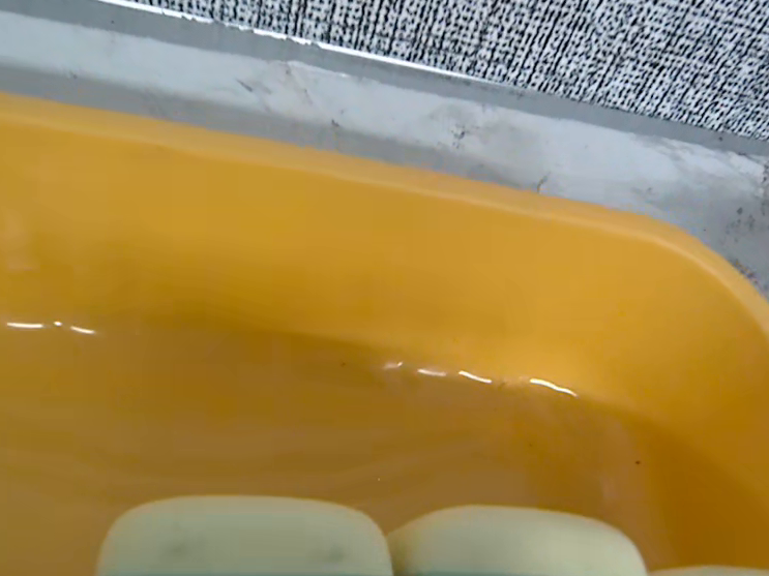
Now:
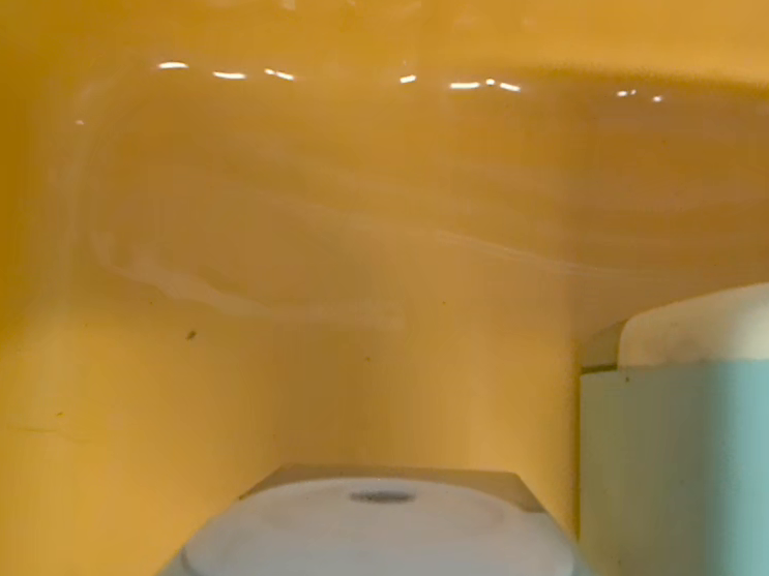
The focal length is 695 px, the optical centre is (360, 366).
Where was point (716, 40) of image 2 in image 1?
[259, 297]
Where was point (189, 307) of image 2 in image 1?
out of view
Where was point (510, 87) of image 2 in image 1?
[82, 330]
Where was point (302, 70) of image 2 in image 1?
out of view
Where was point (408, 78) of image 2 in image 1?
out of view
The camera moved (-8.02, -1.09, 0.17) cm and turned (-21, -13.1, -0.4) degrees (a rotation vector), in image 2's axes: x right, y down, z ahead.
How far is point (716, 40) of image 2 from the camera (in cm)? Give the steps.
Match in image 1: (259, 297)
Lens distortion: small, but non-square pixels can throw off triangulation
Depth ≈ 18.9 cm
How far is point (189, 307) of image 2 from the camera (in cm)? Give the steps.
Match in image 1: out of view, so can't triangulate
Depth ≈ 19.5 cm
